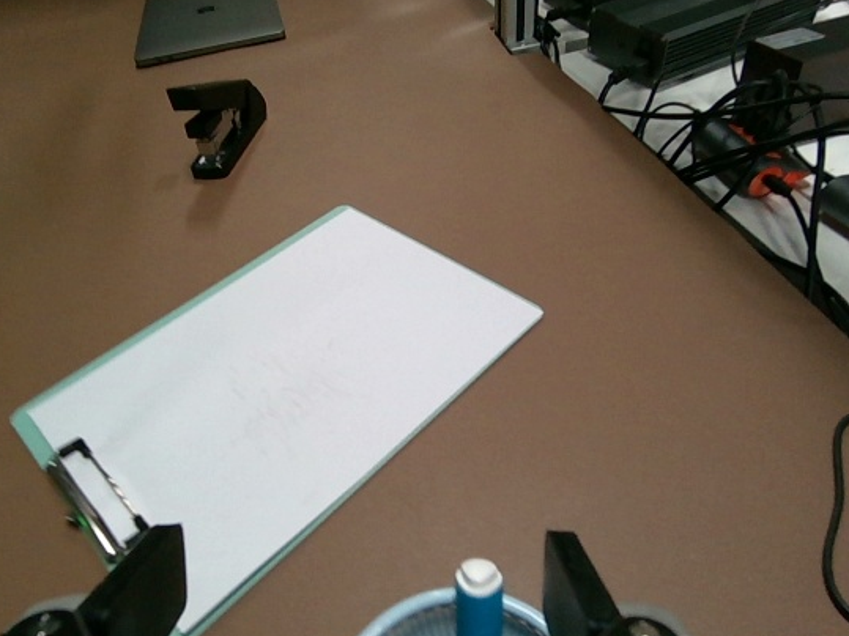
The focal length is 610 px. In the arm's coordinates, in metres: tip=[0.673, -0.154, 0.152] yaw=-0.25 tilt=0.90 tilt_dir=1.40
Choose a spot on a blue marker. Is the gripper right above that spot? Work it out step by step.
Blue marker: pixel (478, 578)
Where the gripper would land: (397, 622)
Error right in the picture ≈ 0.029 m
Error up in the picture ≈ 0.004 m
Picture right, in the arm's axes = (cos(yaw), sin(yaw)) = (cos(-0.25), sin(-0.25)) = (0.969, -0.247)
Picture up, in the arm's axes = (-sin(yaw), cos(yaw)) = (0.247, 0.969)
Move = error right × picture right + error up × picture up = 0.029 × (0.969, -0.247) + 0.004 × (0.247, 0.969) = (0.029, -0.003) m
Target = tip + move = (0.673, -0.154) + (0.029, -0.003) = (0.702, -0.157) m
Length of the move = √(0.029² + (-0.003)²) = 0.029 m
Lined up (within 0.02 m)? 0.029 ≥ 0.02, so no
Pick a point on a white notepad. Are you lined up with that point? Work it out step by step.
White notepad: pixel (240, 417)
Where the gripper would land: (397, 622)
Error right in the picture ≈ -0.113 m
Error up in the picture ≈ 0.161 m
Picture right, in the arm's axes = (cos(yaw), sin(yaw)) = (cos(-0.25), sin(-0.25)) = (0.969, -0.247)
Picture up, in the arm's axes = (-sin(yaw), cos(yaw)) = (0.247, 0.969)
Move = error right × picture right + error up × picture up = -0.113 × (0.969, -0.247) + 0.161 × (0.247, 0.969) = (-0.070, 0.184) m
Target = tip + move = (0.673, -0.154) + (-0.070, 0.184) = (0.603, 0.030) m
Length of the move = √((-0.070)² + 0.184²) = 0.197 m
Lined up (within 0.02 m)? 0.197 ≥ 0.02, so no
